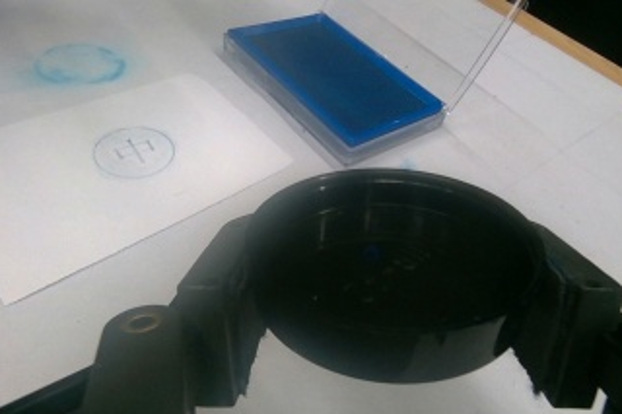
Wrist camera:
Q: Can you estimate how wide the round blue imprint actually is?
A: Best guess: 39 mm.
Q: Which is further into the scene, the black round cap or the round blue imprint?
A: The round blue imprint is deeper.
